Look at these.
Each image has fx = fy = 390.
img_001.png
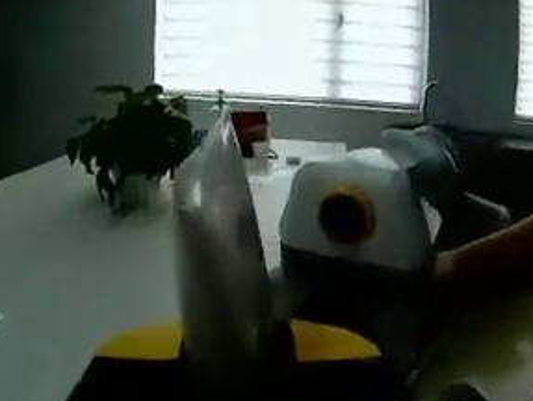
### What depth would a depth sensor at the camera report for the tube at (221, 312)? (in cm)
9.4cm.

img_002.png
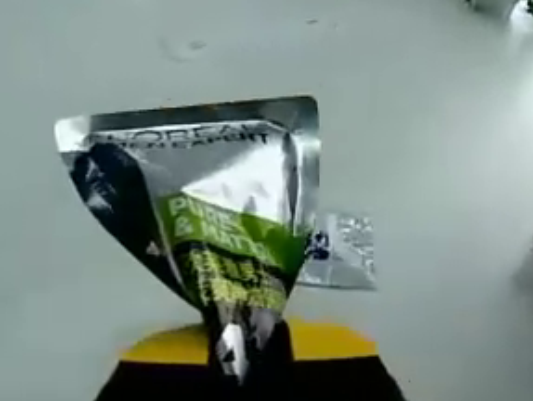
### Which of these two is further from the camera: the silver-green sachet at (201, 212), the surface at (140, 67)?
Looks like the surface at (140, 67).

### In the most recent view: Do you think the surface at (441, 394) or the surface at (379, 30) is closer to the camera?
That's the surface at (441, 394).

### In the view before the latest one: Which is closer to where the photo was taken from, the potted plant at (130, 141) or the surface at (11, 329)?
The surface at (11, 329) is in front.

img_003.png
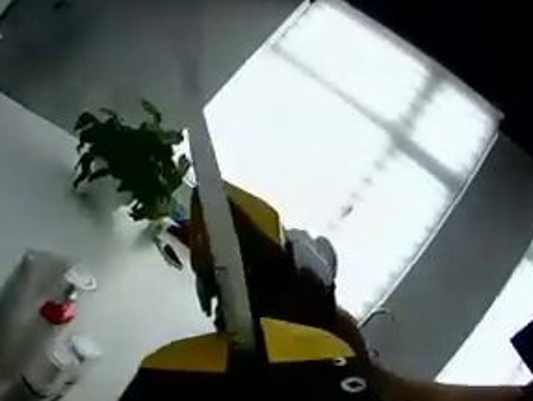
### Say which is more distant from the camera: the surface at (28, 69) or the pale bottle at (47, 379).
The surface at (28, 69), I'd say.

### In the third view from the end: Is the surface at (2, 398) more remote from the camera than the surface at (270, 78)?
no

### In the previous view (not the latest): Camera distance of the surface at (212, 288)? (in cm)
11.1cm.

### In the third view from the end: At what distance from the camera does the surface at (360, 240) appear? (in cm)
16.9cm, roughly.

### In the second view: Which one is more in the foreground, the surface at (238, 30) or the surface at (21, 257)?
Looks like the surface at (21, 257).

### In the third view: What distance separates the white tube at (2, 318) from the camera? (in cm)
That's 23.8cm.

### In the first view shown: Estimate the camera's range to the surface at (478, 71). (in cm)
It's roughly 215.0cm from the lens.

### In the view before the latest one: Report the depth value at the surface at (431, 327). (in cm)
22.5cm.

